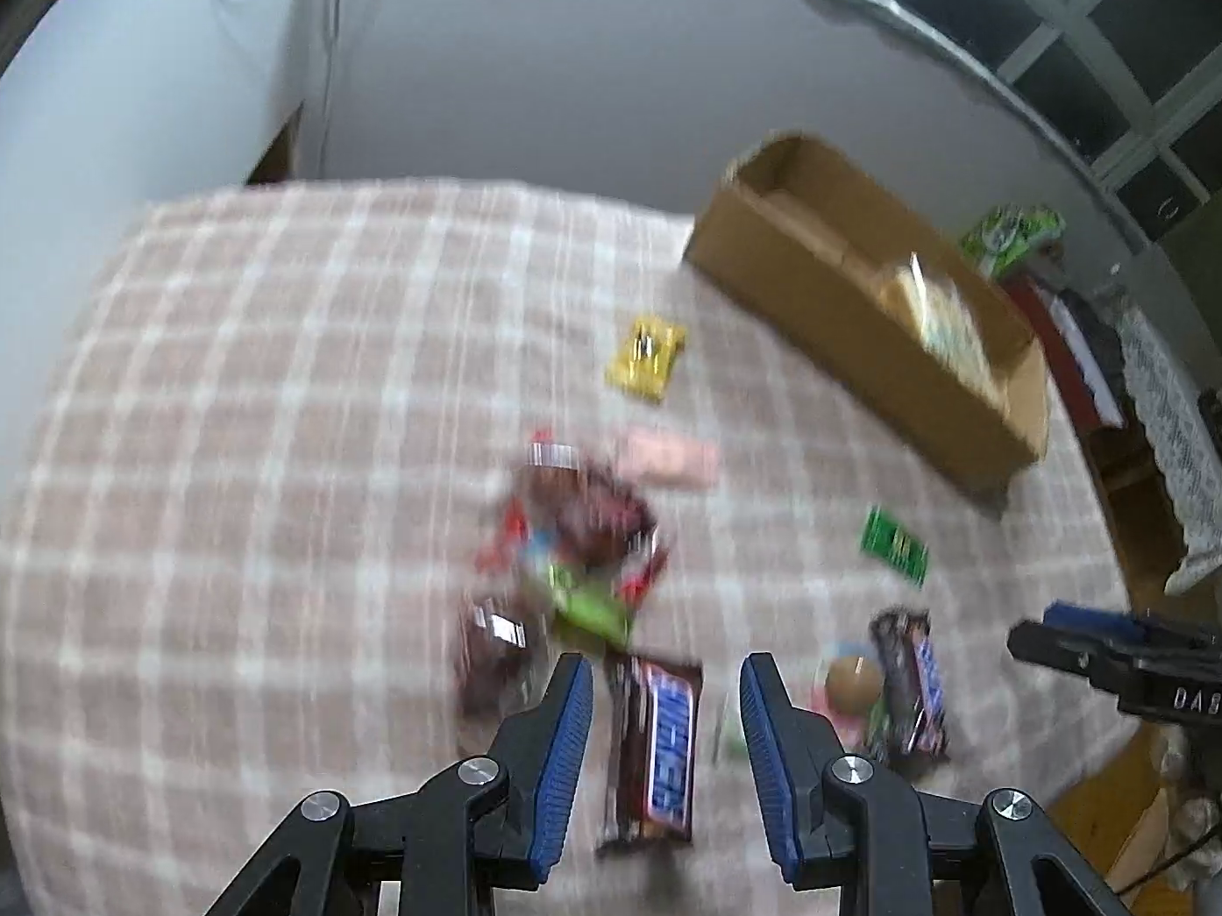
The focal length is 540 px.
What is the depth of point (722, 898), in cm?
17.9
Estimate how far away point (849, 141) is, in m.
0.621
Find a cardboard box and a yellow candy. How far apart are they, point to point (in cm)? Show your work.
Cardboard box: at (818, 273), depth ≈ 25.6 cm
Yellow candy: at (642, 364), depth ≈ 25.0 cm
Gap in the image plane ≈ 10.8 cm
Depth gap = 25.6 - 25.0 = 0.6 cm
Total distance = √(gap in the image plane² + depth gap²) = √(10.8² + 0.6²) = 10.8 cm
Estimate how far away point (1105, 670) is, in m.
0.150
